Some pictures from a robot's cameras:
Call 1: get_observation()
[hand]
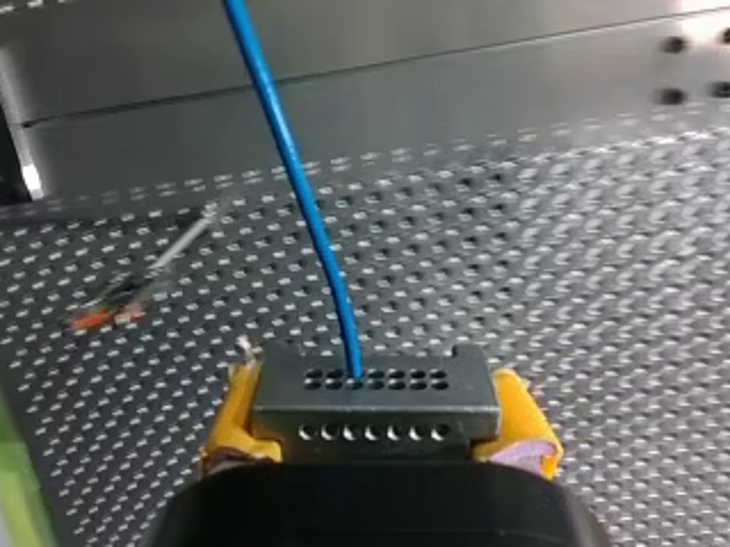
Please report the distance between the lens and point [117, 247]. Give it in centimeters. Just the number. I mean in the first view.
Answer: 48.5
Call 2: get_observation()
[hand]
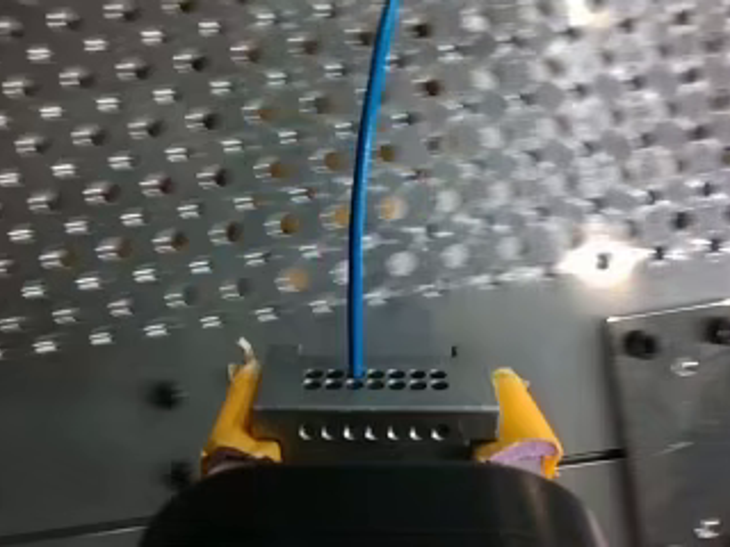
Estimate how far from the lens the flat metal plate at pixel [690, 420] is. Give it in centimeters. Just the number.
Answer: 24.4
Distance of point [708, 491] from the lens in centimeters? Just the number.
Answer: 24.6
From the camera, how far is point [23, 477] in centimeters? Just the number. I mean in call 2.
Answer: 24.9
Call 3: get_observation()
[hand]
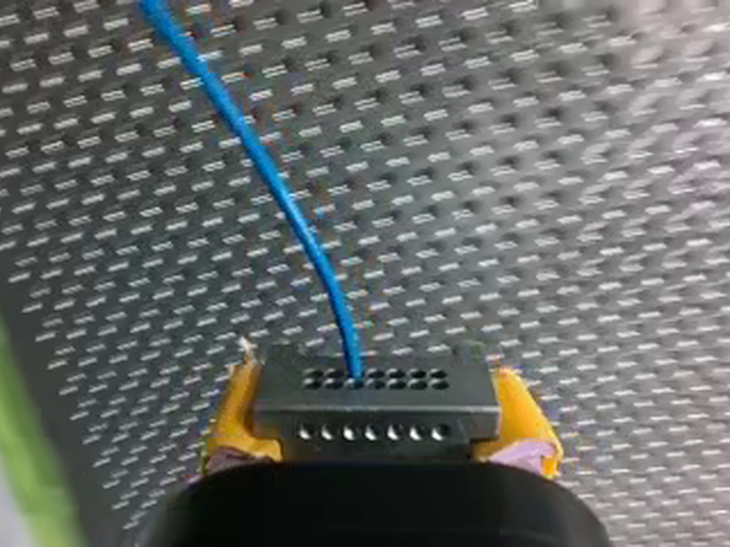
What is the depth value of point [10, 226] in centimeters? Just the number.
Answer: 37.7
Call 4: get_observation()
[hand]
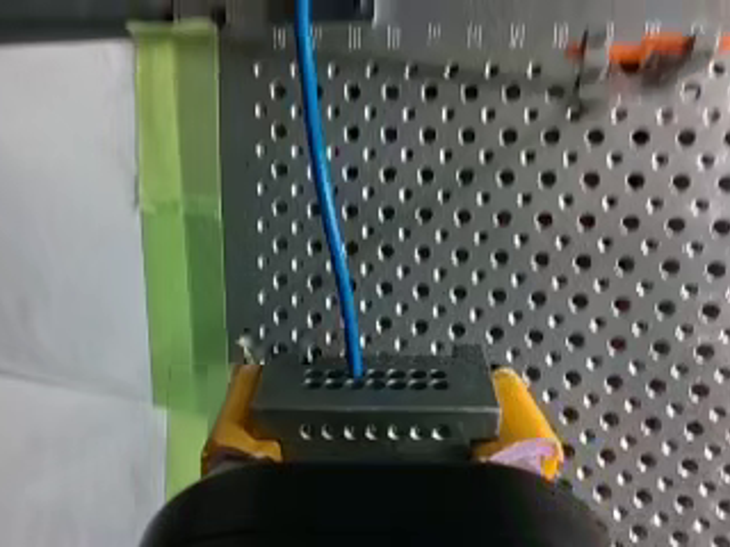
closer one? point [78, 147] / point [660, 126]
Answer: point [660, 126]
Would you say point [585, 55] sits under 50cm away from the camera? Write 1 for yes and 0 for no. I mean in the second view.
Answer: 1
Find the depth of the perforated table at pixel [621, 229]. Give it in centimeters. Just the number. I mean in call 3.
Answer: 33.9
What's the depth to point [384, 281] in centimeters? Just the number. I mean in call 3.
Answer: 36.7
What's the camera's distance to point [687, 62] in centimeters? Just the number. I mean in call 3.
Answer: 29.8
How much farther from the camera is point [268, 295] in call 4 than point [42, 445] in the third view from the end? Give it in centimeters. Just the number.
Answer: 14.3
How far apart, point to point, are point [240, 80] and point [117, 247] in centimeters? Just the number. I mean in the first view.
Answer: 14.8
